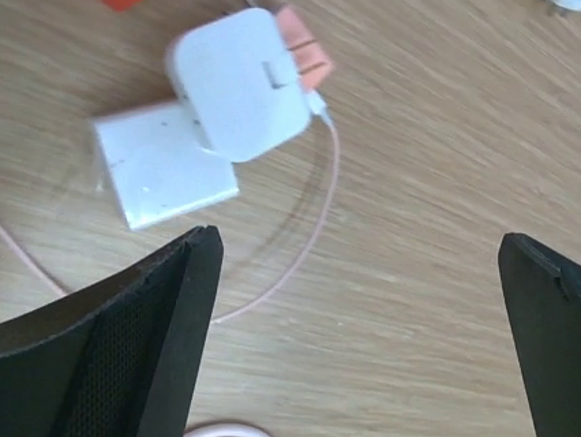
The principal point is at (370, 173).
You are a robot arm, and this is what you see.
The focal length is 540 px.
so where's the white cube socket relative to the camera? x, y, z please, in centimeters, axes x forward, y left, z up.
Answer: (24.9, 9.9, 0.3)
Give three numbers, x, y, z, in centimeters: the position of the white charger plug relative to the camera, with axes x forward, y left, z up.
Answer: (24.9, 6.1, 4.0)
